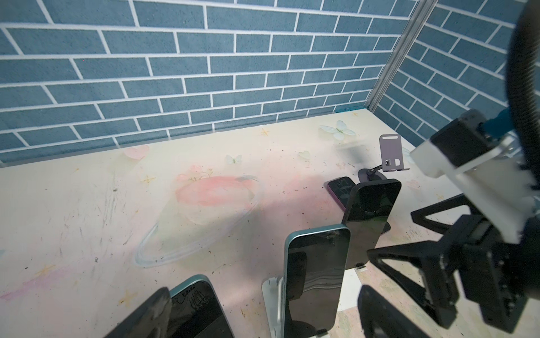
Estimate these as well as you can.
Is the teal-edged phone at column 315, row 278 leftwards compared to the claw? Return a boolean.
False
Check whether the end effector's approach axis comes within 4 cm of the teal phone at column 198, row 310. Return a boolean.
False
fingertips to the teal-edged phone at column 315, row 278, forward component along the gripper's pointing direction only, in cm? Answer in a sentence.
The approach depth from the fingertips to the teal-edged phone at column 315, row 278 is about 7.9 cm.
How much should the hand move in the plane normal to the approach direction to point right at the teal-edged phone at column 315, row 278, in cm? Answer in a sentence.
Aligning the claw with the teal-edged phone at column 315, row 278 in the tool frame takes 5.9 cm to the right and 8.8 cm down.
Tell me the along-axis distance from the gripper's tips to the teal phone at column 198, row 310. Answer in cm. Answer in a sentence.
The approach-axis offset between the TCP and the teal phone at column 198, row 310 is 3.1 cm.
